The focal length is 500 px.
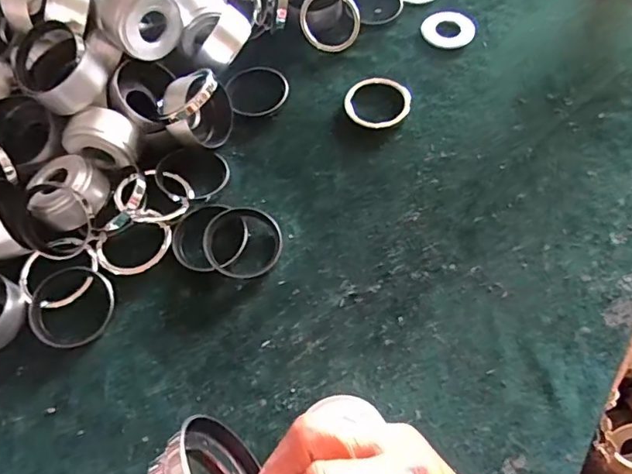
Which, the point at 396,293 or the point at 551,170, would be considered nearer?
the point at 396,293

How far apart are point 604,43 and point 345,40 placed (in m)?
0.293

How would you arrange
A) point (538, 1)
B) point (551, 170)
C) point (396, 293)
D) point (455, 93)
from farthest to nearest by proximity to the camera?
point (538, 1), point (455, 93), point (551, 170), point (396, 293)

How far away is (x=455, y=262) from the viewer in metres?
0.435

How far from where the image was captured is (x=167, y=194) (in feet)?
1.557

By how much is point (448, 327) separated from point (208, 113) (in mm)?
322

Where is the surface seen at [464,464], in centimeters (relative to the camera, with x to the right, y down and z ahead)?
(10.8, 16.6, 36.3)

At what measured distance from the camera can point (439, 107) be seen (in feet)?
1.702

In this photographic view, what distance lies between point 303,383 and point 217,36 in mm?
349

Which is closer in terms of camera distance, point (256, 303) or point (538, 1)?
point (256, 303)

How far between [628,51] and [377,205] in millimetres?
345

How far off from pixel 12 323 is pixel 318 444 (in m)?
0.324

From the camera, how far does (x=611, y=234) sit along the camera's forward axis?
1.424 feet

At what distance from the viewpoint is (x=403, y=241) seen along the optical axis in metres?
0.451

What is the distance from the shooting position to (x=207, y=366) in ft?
1.358

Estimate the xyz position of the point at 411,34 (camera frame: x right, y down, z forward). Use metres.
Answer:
(0.110, -0.231, 0.570)

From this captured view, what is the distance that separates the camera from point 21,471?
38.8 cm

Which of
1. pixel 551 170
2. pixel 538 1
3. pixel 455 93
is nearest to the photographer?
pixel 551 170

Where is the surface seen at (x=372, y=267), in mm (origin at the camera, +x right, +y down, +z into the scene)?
(50, 27, 441)

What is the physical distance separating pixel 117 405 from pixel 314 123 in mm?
318

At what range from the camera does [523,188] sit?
467mm

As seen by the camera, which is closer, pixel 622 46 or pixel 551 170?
pixel 551 170

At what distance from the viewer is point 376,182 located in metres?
0.483
